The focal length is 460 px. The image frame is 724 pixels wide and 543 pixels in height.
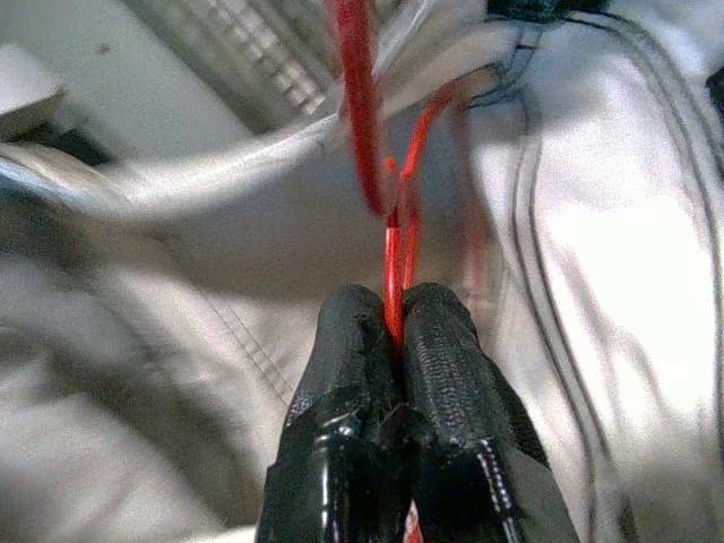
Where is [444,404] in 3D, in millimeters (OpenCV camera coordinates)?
(11, 19, 62)

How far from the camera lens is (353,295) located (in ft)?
0.274

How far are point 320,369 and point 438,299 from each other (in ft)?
0.087

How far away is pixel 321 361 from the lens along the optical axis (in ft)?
0.232

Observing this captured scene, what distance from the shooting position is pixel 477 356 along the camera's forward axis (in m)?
0.069

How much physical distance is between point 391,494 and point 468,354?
0.023 meters

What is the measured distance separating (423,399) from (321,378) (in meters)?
0.015

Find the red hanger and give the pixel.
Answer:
(362, 136)

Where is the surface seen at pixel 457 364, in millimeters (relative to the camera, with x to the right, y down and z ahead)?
(14, 14, 66)

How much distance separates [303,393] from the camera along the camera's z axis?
6.8cm

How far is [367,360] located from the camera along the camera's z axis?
0.225 ft

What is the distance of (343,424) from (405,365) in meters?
0.017

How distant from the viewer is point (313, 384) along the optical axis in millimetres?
67

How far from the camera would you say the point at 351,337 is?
72mm

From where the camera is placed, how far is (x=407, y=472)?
0.063 meters
